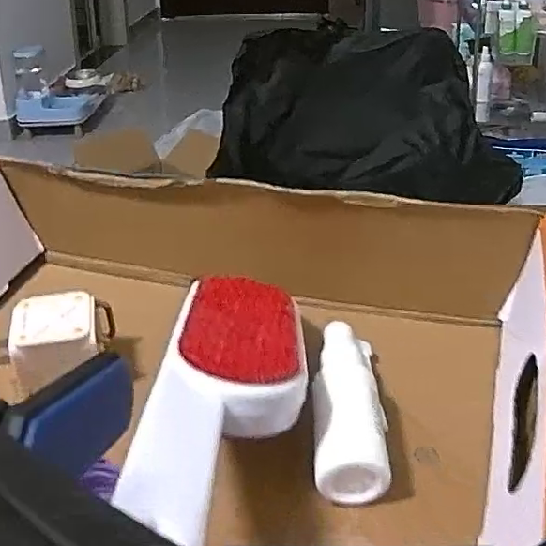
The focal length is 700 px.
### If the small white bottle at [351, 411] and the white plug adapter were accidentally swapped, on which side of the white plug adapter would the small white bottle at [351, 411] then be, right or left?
Left

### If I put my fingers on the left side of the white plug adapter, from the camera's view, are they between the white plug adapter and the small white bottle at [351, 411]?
No

